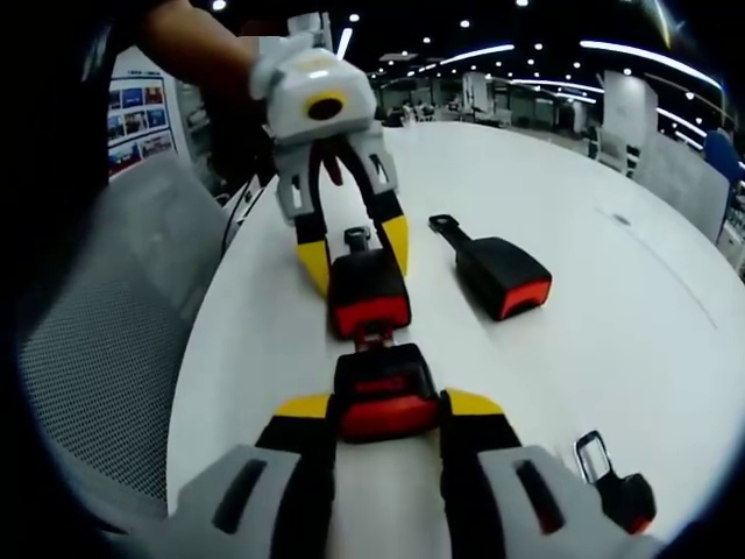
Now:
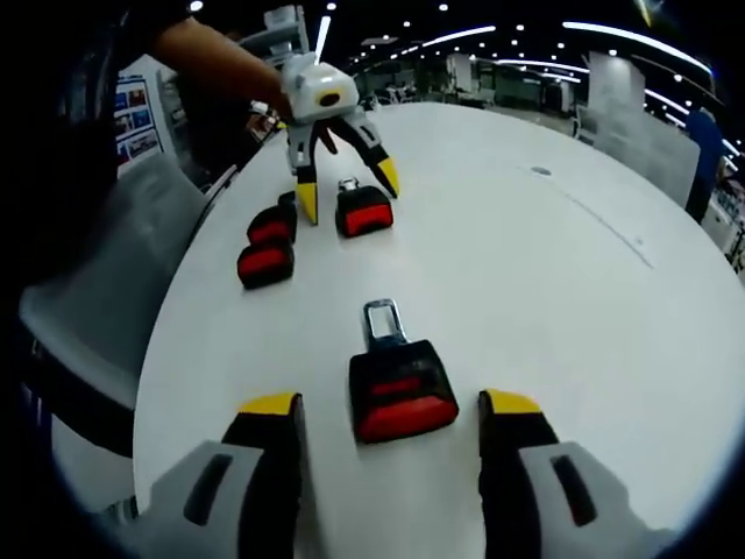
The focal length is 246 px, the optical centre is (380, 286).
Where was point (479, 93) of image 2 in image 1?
[494, 114]
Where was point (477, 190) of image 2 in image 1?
[586, 244]
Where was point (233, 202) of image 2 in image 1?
[266, 224]
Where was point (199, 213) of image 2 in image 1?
[220, 236]
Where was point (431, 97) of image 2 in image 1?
[448, 116]
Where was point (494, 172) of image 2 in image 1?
[584, 218]
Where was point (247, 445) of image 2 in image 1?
on the gripper
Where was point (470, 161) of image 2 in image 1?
[555, 200]
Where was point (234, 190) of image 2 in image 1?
[264, 208]
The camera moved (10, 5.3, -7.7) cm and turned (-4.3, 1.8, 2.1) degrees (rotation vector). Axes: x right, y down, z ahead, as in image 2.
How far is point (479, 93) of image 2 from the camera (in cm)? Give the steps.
In image 1: (494, 114)
Lens distortion: too large to triangulate
Depth ≈ 375.5 cm
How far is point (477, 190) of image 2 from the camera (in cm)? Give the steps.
In image 1: (586, 244)
Lens distortion: too large to triangulate
Depth ≈ 28.5 cm
